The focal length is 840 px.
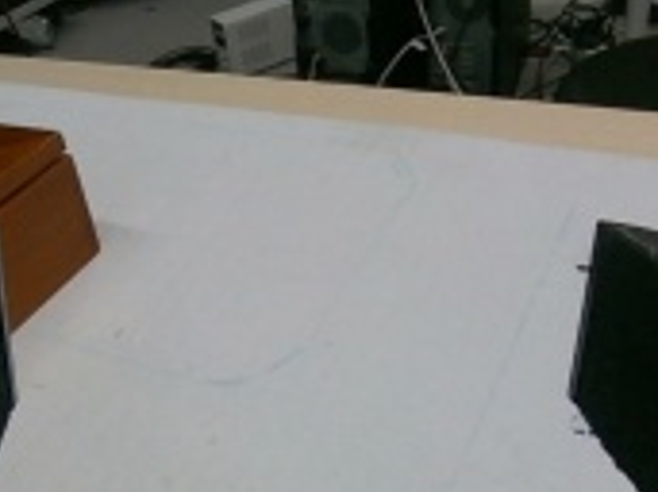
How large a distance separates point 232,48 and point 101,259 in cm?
186.7

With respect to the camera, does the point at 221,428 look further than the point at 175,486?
Yes

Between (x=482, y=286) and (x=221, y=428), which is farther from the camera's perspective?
(x=482, y=286)

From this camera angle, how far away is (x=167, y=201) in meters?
0.413

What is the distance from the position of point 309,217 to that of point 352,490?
0.159 metres

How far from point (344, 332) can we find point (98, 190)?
17.7 cm

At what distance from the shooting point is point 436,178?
0.407 metres

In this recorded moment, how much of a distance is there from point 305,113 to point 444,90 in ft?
4.328

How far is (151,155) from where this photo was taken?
0.456 metres

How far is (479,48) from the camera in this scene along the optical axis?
5.802 ft

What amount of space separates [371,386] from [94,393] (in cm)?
10.3

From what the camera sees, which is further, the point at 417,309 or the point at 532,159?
the point at 532,159

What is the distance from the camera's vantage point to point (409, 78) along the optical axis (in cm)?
179.9

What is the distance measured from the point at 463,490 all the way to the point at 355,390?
0.055 m

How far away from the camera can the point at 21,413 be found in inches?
11.75

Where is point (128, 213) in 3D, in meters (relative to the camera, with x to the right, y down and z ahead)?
(-0.099, -0.016, 0.408)

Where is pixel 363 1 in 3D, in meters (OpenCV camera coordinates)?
(0.058, -0.449, 1.613)

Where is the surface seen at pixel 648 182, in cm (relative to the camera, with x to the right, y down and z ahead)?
(13.8, -2.7, 38.9)

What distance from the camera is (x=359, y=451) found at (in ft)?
0.891

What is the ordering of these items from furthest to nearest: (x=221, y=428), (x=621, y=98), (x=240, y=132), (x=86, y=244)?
(x=621, y=98) → (x=240, y=132) → (x=86, y=244) → (x=221, y=428)

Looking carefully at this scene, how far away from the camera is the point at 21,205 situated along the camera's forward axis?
1.094 feet

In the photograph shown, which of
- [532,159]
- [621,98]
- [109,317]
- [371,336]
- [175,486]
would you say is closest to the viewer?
[175,486]

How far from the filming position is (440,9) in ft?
5.730
